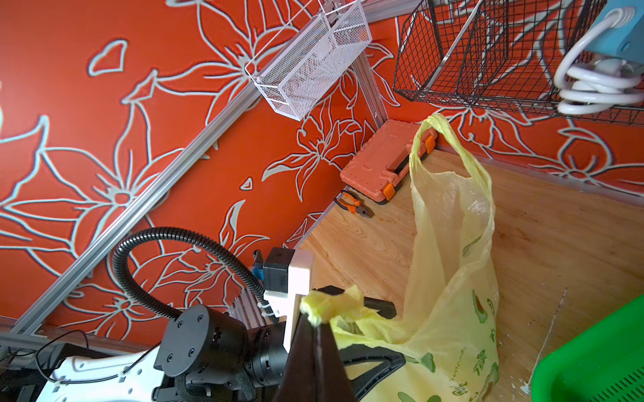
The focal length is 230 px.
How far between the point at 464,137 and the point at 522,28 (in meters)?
0.282

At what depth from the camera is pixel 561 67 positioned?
21.3cm

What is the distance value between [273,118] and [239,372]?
0.549 meters

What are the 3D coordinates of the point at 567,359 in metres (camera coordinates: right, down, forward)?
(0.323, 0.196, 0.288)

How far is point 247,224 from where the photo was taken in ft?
2.328

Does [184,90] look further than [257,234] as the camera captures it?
No

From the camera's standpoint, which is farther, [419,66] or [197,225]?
[197,225]

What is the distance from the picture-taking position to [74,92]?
1.356 ft

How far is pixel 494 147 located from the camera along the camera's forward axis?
0.572 m

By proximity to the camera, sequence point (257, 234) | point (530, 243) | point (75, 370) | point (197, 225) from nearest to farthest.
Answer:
point (75, 370) → point (530, 243) → point (197, 225) → point (257, 234)

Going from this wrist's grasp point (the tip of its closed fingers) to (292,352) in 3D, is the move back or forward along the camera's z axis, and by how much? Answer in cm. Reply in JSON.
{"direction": "back", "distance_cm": 2.3}

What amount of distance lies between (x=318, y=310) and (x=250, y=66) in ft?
1.947

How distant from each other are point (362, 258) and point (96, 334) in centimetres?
73.3

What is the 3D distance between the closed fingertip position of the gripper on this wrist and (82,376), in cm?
35.5

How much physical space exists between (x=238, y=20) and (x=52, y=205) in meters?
0.528

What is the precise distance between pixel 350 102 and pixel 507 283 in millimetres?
602

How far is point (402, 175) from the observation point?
65.9 centimetres

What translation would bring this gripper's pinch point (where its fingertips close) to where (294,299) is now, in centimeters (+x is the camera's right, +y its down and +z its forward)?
(-2.1, 4.2, 12.1)

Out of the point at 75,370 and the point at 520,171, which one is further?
the point at 520,171

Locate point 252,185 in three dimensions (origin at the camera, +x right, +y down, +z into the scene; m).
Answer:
(-0.186, -0.030, 0.670)

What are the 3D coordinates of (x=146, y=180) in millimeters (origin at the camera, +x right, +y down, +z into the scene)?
(-394, -35, 527)

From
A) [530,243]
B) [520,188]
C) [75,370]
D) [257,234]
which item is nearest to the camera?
[75,370]

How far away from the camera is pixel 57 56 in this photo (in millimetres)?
385

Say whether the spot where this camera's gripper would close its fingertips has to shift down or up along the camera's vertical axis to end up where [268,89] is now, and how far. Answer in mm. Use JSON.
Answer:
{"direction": "up", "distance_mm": 281}

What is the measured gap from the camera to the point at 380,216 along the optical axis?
0.670 meters

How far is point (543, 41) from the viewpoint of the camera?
14.22 inches

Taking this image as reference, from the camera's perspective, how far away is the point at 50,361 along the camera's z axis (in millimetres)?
272
